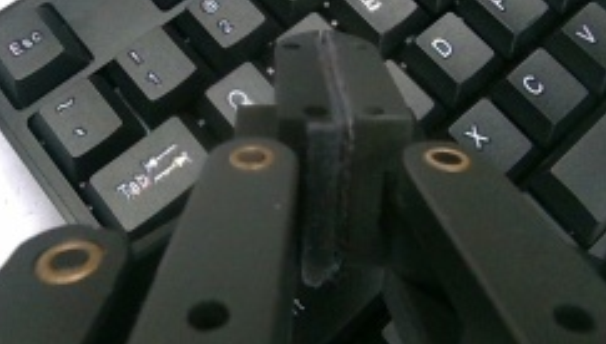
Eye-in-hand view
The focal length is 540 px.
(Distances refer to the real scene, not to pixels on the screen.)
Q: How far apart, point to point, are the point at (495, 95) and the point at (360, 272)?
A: 0.051 meters
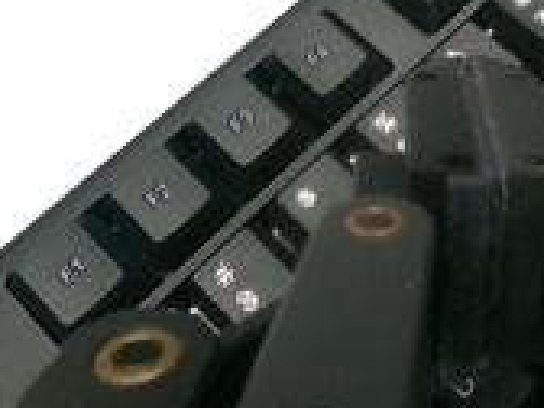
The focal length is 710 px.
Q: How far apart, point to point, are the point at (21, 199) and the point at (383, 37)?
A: 0.080 meters
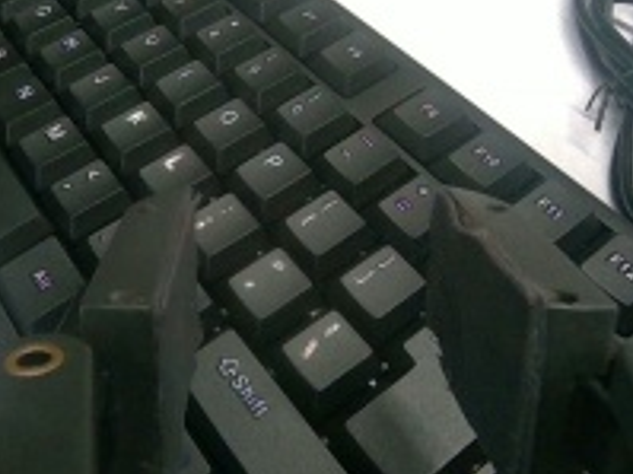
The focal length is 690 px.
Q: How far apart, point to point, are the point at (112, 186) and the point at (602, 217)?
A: 0.111 meters
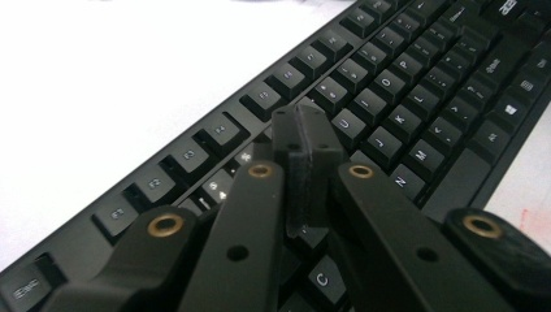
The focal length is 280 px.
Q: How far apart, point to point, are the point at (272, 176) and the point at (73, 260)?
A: 0.090 meters
